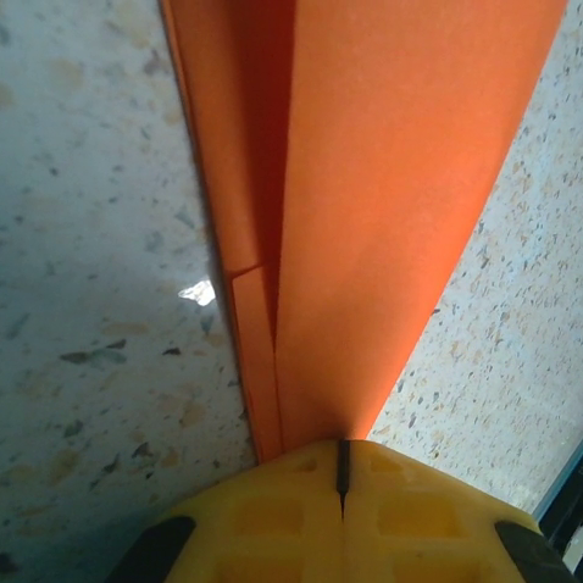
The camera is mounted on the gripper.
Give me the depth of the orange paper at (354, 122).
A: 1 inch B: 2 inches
B
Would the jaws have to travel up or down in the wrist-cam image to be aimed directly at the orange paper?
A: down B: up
B
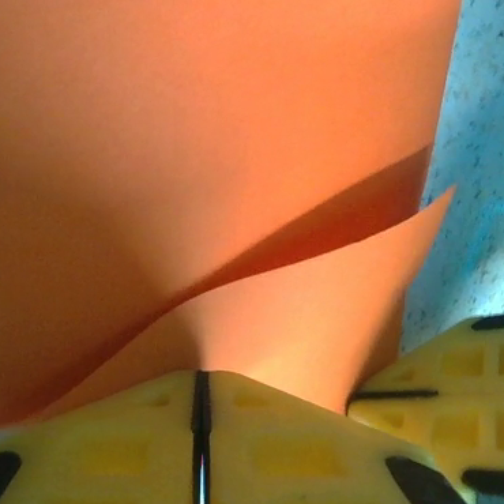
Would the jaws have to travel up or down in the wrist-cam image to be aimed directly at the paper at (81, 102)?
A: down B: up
B
